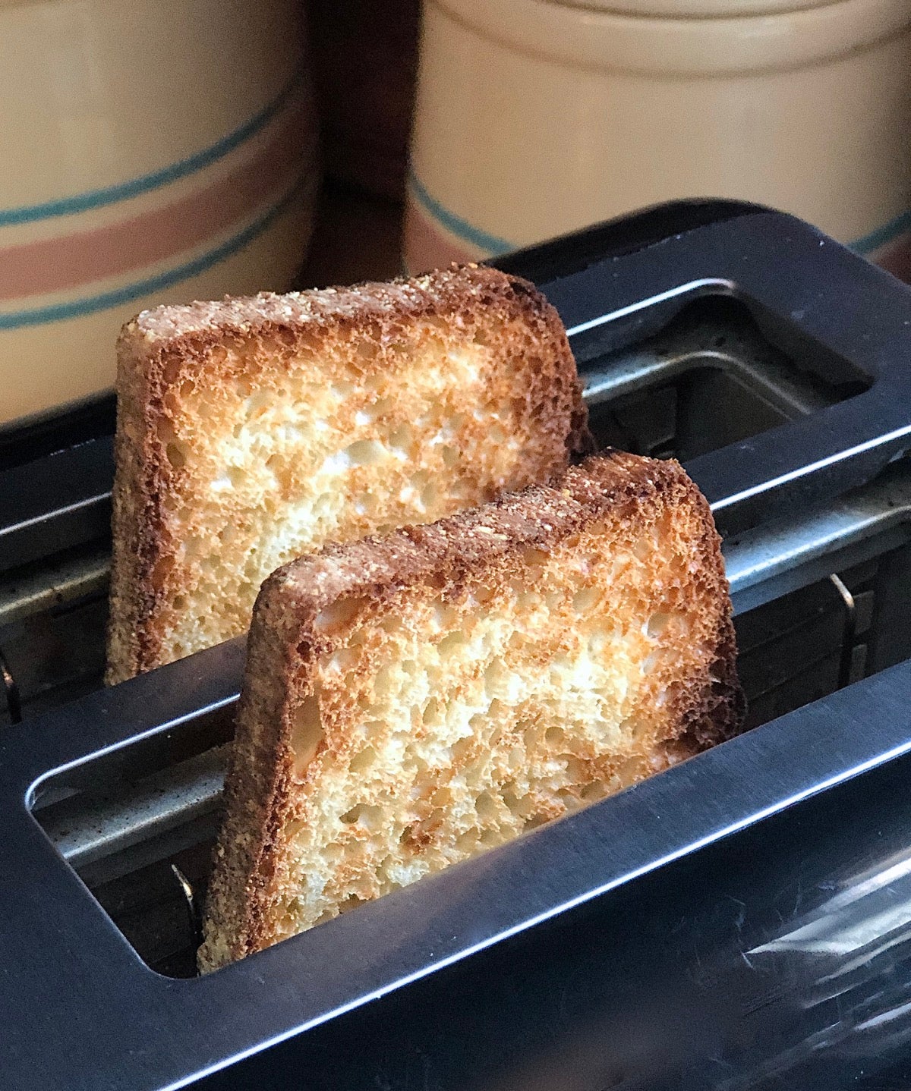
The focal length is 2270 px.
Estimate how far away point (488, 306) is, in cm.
44.9
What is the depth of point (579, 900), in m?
0.375
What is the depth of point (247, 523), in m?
0.435
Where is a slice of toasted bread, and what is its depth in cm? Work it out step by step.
Position in the image: (465, 690)
Edge pixels: (216, 856), (714, 532)
Size in the image = sqrt((714 - 216)^2 + (856 - 532)^2) = 594 px
Physical size ≈ 10.5 cm
Depth = focal length * physical size / size in the image = 2270 * 10.5 / 594 = 40.1 cm
